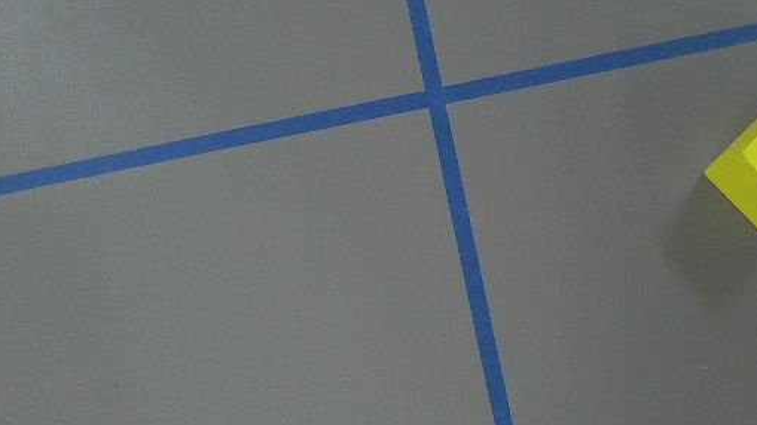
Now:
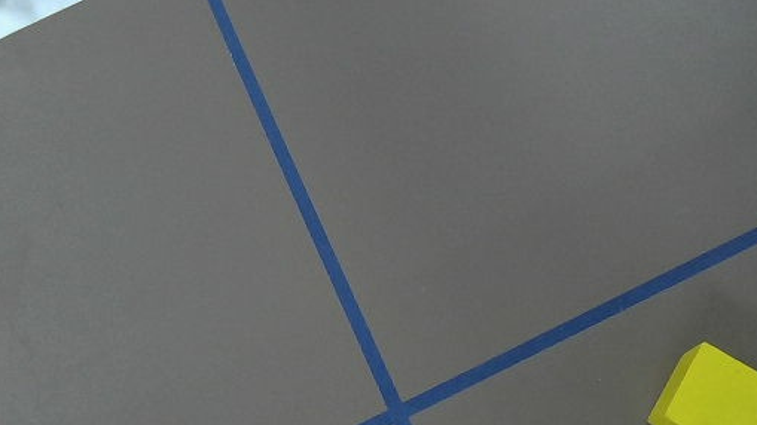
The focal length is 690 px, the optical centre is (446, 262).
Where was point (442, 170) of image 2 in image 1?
out of view
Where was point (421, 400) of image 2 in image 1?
[464, 90]
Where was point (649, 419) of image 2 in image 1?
[707, 170]
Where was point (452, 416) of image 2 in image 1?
[495, 115]
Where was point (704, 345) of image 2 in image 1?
out of view
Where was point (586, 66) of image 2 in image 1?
out of view
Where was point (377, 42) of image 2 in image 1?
out of view
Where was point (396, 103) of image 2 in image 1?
out of view
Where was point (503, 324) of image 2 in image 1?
[577, 29]
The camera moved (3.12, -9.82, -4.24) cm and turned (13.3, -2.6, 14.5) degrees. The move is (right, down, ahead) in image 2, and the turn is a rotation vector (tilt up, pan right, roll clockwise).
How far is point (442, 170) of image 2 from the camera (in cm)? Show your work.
In image 1: out of view, so can't triangulate
Depth ≈ 48.8 cm
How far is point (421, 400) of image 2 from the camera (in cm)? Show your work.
In image 1: (464, 90)
Lens distortion: small
With the camera's turn undone = (464, 90) rotated by (-13.3, 2.6, -14.5) degrees = (472, 249)
Disparity in y = 249 - 400 = -151 px
Pixels from centre = 249 - 262 = -13 px
Depth = (focal length × move down - pixels from centre × move ahead) / disparity = (690 × (-9.82) - (-13) × (-4.24)) / (-151) = (-6775.8 - 55.12) / (-151) = -6830.92 / (-151) = 45.2 cm
